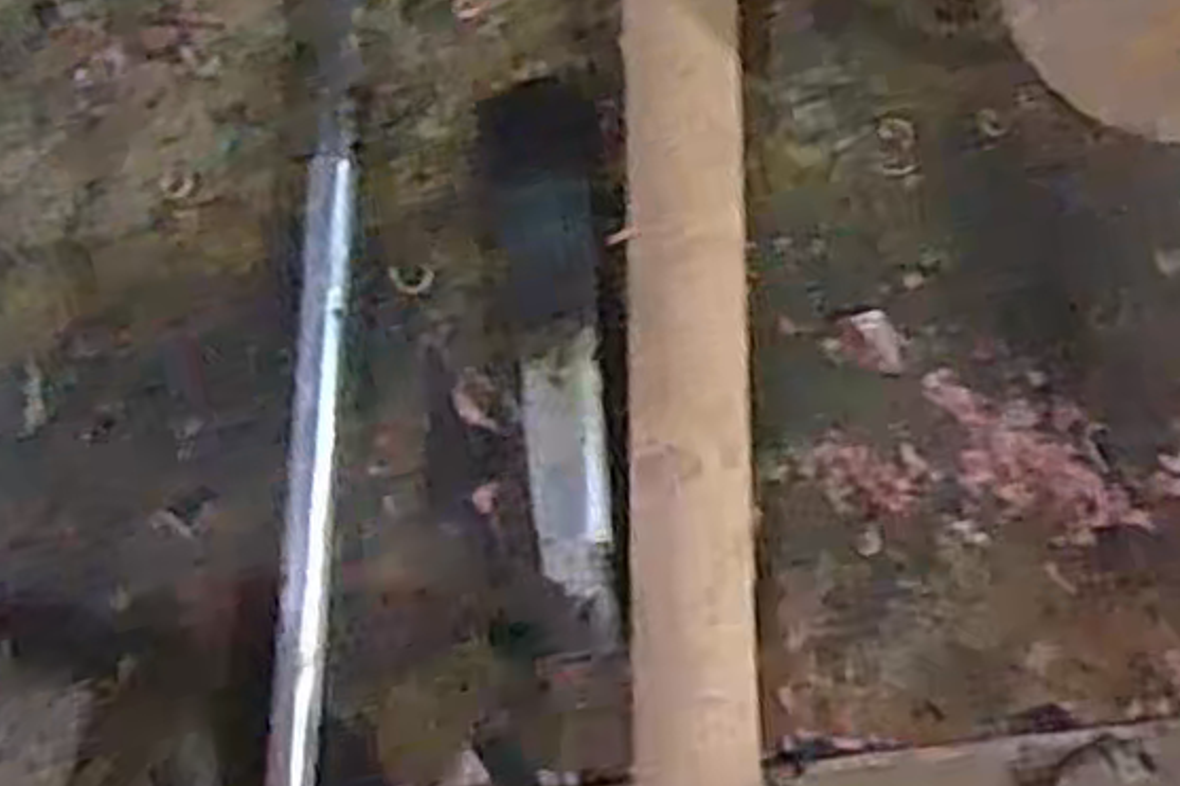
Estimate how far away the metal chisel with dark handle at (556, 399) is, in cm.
38.8
